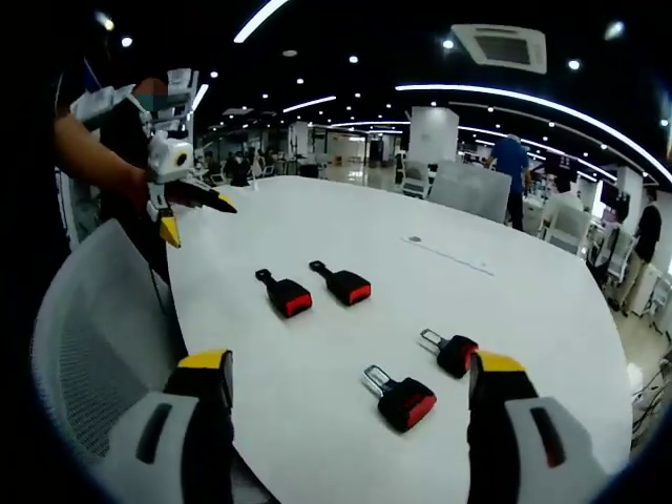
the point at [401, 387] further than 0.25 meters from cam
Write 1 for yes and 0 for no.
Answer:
0
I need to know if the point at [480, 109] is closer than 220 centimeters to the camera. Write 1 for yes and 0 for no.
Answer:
0
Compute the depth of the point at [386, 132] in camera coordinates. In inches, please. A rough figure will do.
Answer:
229 inches
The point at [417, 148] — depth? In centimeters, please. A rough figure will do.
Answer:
472 centimeters
